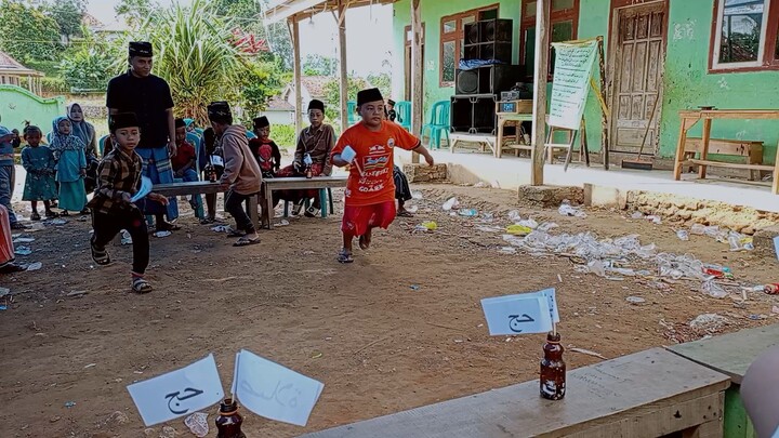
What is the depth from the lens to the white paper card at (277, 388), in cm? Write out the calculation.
Opposite edges: (234, 368), (316, 403)
Actual span parallel to the image plane ≈ 21.8 cm
Span in pixels = sqrt((316 - 234)^2 + (403 - 368)^2) = 89 px
Focal length ≈ 590 px
Depth = focal length * actual span / span in pixels = 590 * 21.8 / 89 = 144.5 cm
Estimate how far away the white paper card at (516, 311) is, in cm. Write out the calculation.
Opposite edges: (484, 318), (550, 311)
Actual span parallel to the image plane ≈ 20.5 cm
Span in pixels = sqrt((550 - 484)^2 + (318 - 311)^2) = 66 px
Depth = focal length * actual span / span in pixels = 590 * 20.5 / 66 = 183.3 cm
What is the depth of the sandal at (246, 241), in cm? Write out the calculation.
Opposite edges: (232, 244), (260, 240)
Actual span parallel to the image plane ≈ 30.0 cm
Span in pixels = sqrt((260 - 232)^2 + (244 - 240)^2) = 28 px
Depth = focal length * actual span / span in pixels = 590 * 30.0 / 28 = 632.1 cm
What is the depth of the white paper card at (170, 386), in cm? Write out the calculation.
Opposite edges: (136, 408), (219, 377)
Actual span parallel to the image plane ≈ 22.0 cm
Span in pixels = sqrt((219 - 136)^2 + (408 - 377)^2) = 89 px
Depth = focal length * actual span / span in pixels = 590 * 22.0 / 89 = 145.8 cm
